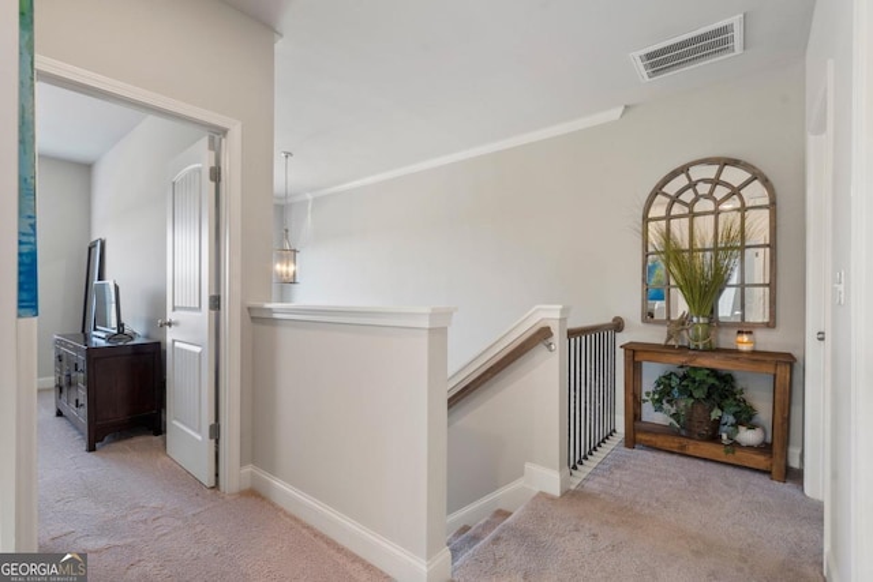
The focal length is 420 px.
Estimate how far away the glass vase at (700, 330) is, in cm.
275.4
